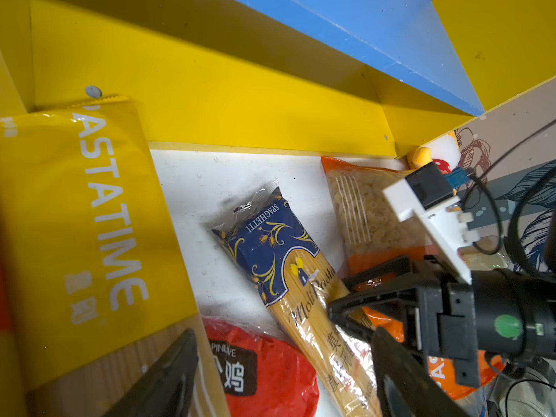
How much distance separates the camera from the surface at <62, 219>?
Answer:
12.2 centimeters
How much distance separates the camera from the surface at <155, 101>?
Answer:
20.1 centimeters
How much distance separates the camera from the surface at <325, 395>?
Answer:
21.9 centimeters
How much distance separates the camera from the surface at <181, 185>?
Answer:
20.5 centimeters
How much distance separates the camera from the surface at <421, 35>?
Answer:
25.5 centimeters
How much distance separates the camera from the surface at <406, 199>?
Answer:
19.1 centimeters
